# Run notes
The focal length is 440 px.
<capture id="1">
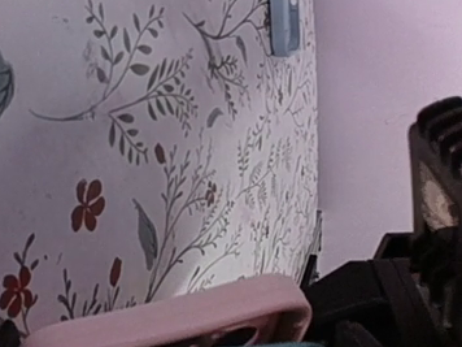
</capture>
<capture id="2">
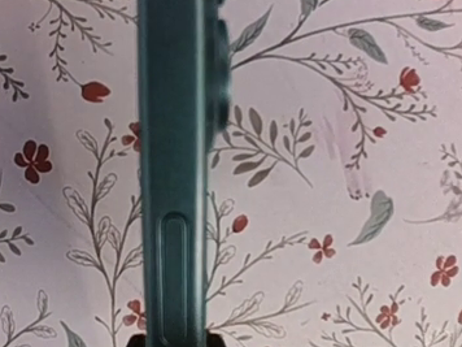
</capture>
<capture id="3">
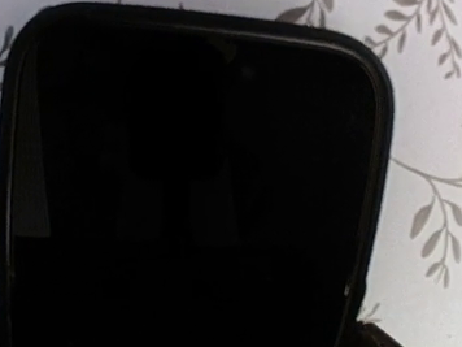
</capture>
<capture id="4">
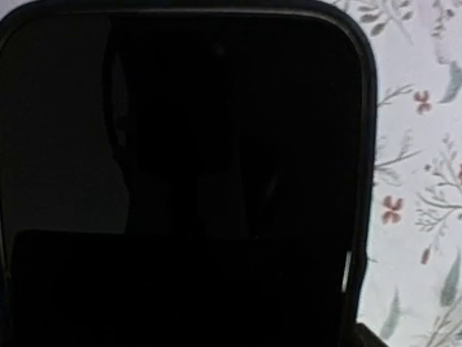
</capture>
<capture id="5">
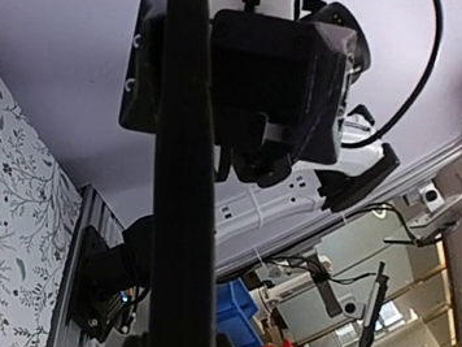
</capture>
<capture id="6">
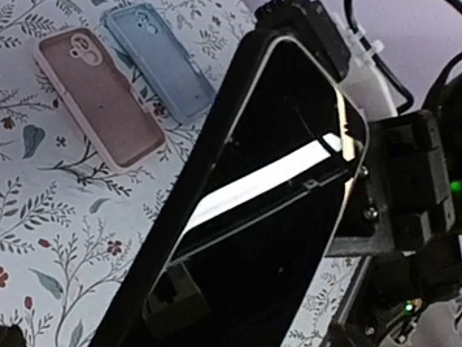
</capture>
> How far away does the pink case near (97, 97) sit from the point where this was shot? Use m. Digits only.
0.401
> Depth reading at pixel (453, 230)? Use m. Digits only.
0.313
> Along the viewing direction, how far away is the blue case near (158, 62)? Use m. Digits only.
0.477
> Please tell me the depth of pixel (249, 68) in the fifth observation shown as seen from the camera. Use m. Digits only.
0.212
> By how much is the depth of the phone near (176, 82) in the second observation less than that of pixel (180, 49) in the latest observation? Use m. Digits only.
0.465
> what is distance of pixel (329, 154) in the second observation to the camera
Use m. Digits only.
0.190
